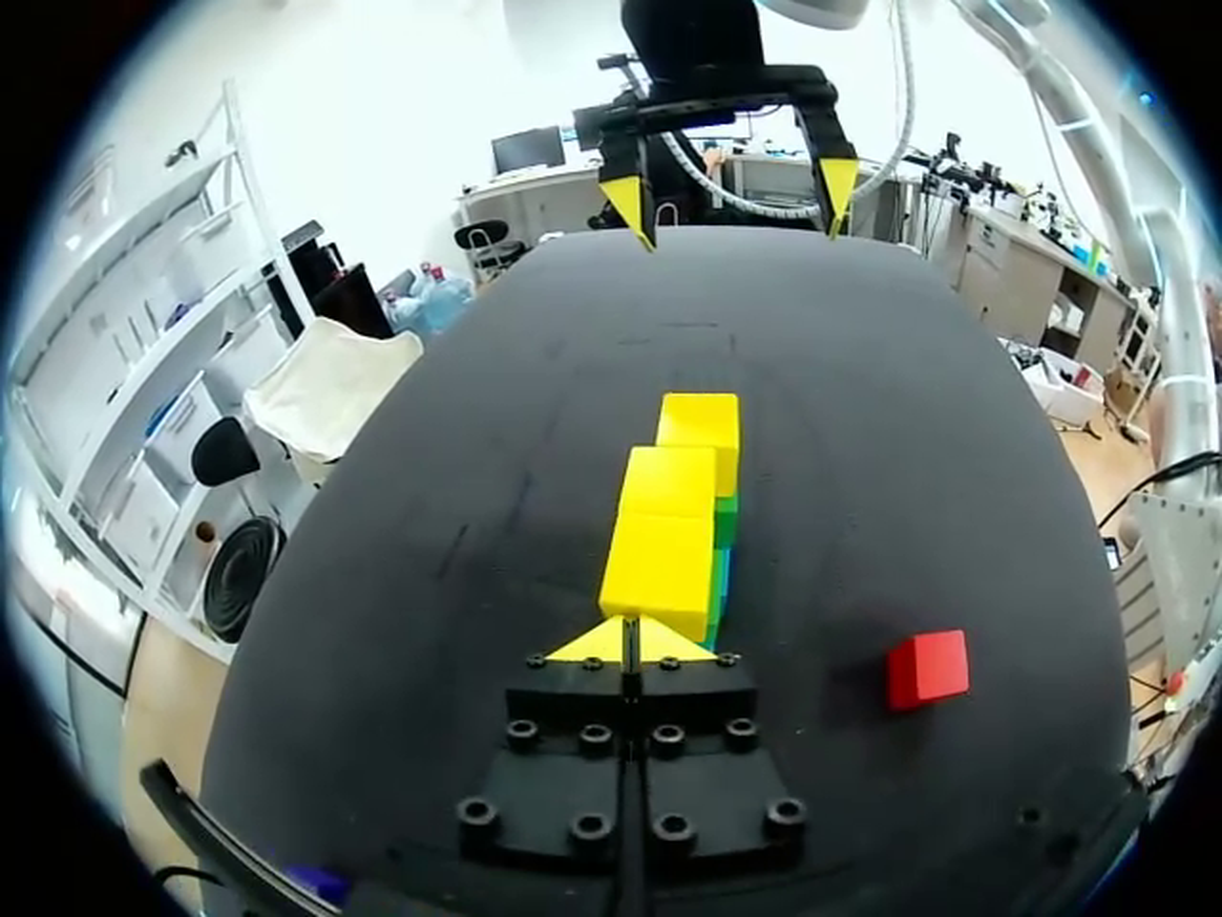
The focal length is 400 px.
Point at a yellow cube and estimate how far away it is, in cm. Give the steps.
Pixel: (694, 419)
Edge pixels: (663, 446), (737, 446)
Apparent span = 737 - 663 = 74 px
Actual span: about 2.7 cm
Depth = focal length * actual span / apparent span = 400 * 2.7 / 74 = 14.6 cm
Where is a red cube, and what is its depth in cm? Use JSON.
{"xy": [927, 667], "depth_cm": 12.1}
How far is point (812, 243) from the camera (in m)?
0.508
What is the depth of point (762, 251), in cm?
49.3
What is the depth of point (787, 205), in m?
1.953
